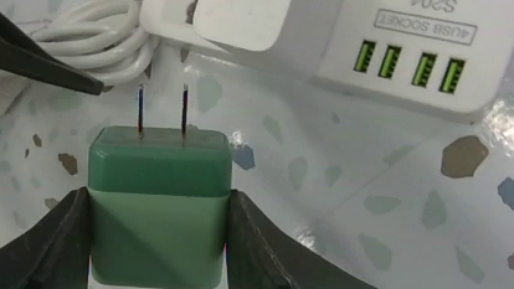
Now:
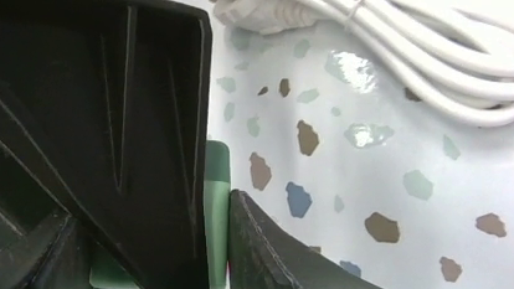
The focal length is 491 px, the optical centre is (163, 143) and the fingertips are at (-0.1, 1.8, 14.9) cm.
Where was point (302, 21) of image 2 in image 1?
[14, 90]
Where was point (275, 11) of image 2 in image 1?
out of view
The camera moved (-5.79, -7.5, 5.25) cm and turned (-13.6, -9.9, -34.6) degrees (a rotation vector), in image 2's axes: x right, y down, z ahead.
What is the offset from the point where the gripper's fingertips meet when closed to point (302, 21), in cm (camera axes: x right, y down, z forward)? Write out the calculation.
In image 1: (14, 90)
Lens distortion: small
Corrected for the turn = (14, 90) rotated by (13.6, 9.9, 34.6) degrees = (184, -78)
Disparity in x = 184 - 302 = -118 px
Pixels from centre = 184 - 163 = 21 px
Depth = (focal length * move right - pixels from centre * move ahead) / disparity = (491 * (-5.79) - 21 * 5.25) / (-118) = (-2842.89 - 110.25) / (-118) = -2953.14 / (-118) = 25.0 cm
Right of the camera = (x - centre x) * depth / focal length = (302 - 163) * 25.0 / 491 = 7.1 cm
Down from the camera = (y - centre y) * depth / focal length = (21 - 143) * 25.0 / 491 = -6.2 cm
From the fingertips = (right, down, depth) - fingertips = (7.1, -6.2, 25.0) - (-0.1, 1.8, 14.9) = (7.2, -8.0, 10.1) cm
Between the fingers? no
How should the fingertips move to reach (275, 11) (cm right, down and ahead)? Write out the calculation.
In image 1: out of view, so can't triangulate
Depth by eye ≈ 25.3 cm
Right of the camera = (x - centre x) * depth / focal length = (275 - 163) * 25.3 / 491 = 5.8 cm
Down from the camera = (y - centre y) * depth / focal length = (11 - 143) * 25.3 / 491 = -6.8 cm
From the fingertips = (right, down, depth) - fingertips = (5.8, -6.8, 25.3) - (-0.1, 1.8, 14.9) = (5.9, -8.6, 10.4) cm
Between the fingers? no
